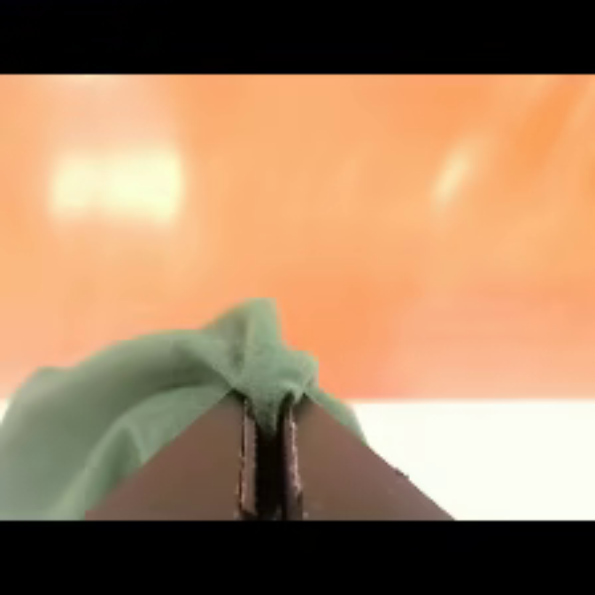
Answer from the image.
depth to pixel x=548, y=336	0.601 m.
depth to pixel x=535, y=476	0.597 m.
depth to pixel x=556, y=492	0.589 m.
